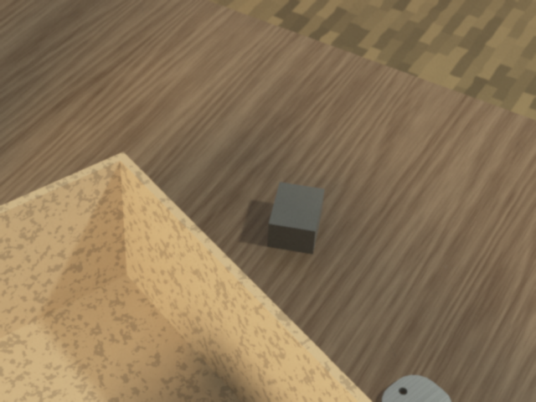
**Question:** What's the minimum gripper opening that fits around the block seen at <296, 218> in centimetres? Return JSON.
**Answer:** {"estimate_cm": 2.4}

